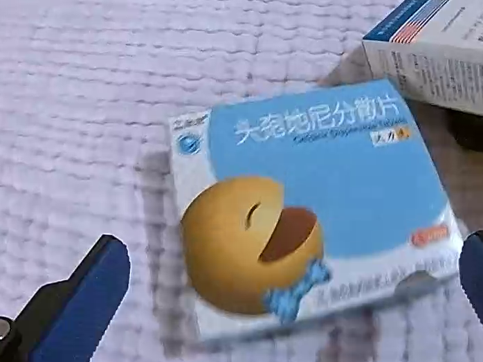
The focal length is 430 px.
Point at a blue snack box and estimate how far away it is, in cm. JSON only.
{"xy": [312, 203], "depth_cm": 13.1}
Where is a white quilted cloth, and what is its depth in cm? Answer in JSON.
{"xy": [108, 13], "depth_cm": 20.6}
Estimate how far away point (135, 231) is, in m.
0.15
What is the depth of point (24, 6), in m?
0.21
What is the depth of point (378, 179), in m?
0.14
